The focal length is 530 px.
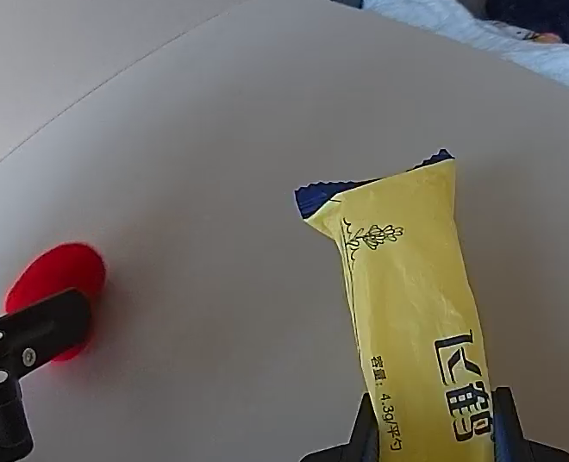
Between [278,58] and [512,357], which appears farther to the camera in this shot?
[278,58]

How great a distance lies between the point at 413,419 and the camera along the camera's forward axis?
102 mm

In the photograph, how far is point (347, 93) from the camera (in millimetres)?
246

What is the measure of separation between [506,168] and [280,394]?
11.7cm

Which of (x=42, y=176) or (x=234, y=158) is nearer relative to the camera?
(x=234, y=158)

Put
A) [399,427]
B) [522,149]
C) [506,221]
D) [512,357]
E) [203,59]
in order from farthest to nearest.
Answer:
[203,59], [522,149], [506,221], [512,357], [399,427]

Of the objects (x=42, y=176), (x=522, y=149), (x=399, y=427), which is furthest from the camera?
(x=42, y=176)

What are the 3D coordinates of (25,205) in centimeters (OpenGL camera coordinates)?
(-14.5, 1.6, -26.8)

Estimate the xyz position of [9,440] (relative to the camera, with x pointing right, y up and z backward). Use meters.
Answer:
(-0.068, -0.045, -0.105)

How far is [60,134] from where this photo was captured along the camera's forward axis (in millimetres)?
307

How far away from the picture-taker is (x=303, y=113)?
24.4cm

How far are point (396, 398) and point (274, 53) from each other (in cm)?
23.4

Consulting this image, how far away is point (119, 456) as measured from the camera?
15.5cm

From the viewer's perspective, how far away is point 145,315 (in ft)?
0.622

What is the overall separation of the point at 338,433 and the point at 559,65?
0.243 meters

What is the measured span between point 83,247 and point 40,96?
0.553 feet

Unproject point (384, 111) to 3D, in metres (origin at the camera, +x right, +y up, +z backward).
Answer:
(0.042, 0.053, -0.228)

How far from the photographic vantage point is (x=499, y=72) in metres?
0.229

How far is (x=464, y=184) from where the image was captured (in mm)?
186

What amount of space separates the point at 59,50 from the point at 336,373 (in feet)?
0.907

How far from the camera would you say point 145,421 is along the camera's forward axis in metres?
0.161

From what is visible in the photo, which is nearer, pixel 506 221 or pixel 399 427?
pixel 399 427

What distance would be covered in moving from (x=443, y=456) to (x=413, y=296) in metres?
0.036
